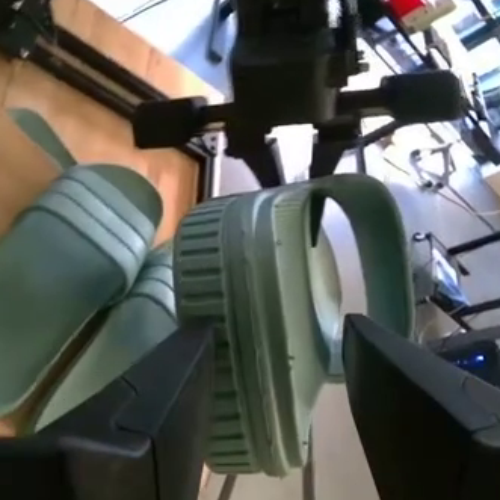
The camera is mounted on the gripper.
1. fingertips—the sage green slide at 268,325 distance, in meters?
About 0.006 meters.
